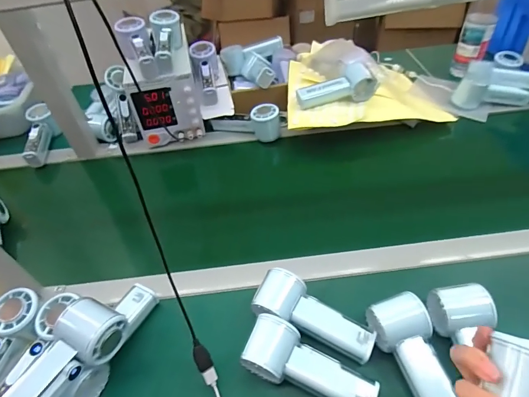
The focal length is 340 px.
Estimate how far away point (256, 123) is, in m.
0.70
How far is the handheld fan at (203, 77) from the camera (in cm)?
74.0
